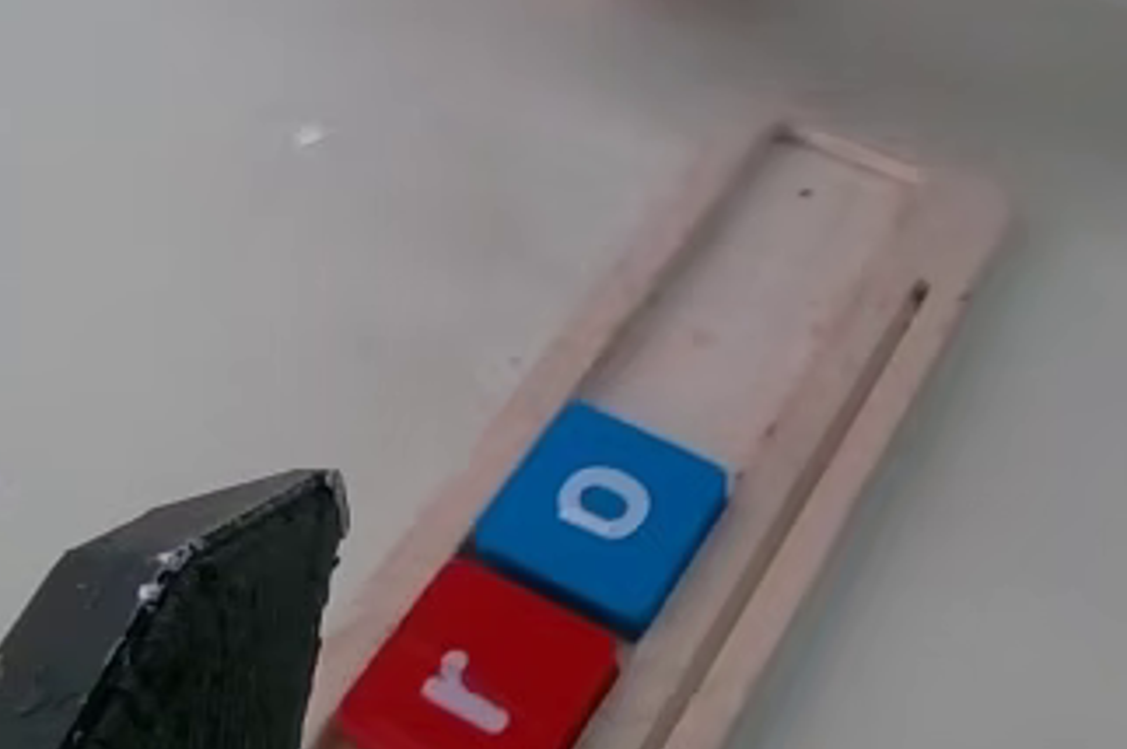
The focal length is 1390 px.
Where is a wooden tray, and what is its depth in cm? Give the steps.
Position in the image: (768, 327)
Opposite edges: (485, 438), (797, 611)
Apparent size = sqrt((797 - 485)^2 + (611 - 438)^2) = 357 px
Real size: about 6.0 cm
Depth = focal length * real size / apparent size = 1390 * 6.0 / 357 = 23.4 cm
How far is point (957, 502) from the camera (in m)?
0.230
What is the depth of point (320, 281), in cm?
25.2
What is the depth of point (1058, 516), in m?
0.229
